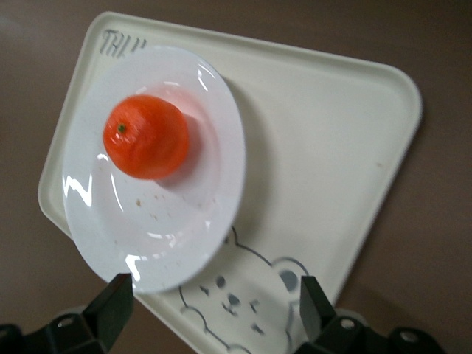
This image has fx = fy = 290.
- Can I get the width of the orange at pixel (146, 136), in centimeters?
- 7 cm
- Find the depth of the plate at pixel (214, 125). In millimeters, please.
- 240 mm
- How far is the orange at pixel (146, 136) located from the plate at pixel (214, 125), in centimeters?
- 6 cm
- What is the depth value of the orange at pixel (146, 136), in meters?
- 0.22 m
